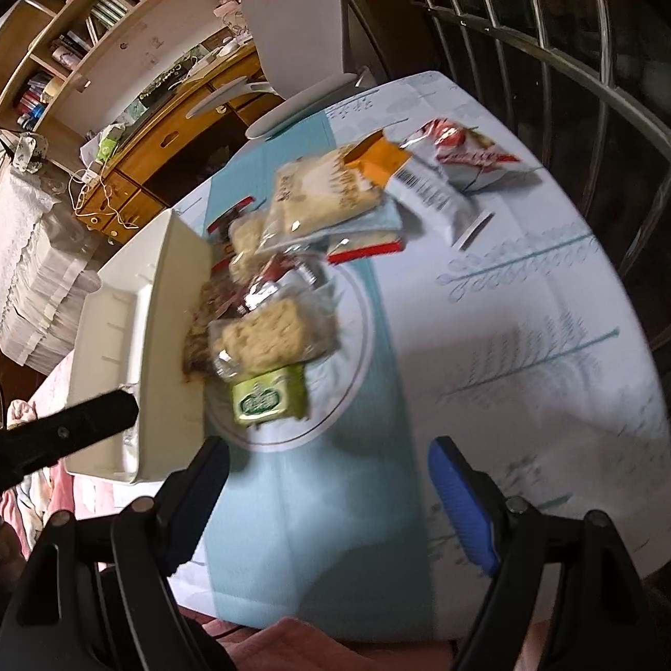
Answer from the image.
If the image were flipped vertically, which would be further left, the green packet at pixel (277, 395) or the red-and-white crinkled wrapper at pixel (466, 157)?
The green packet.
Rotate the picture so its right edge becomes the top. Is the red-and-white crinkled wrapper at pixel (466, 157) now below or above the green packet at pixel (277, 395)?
Above.
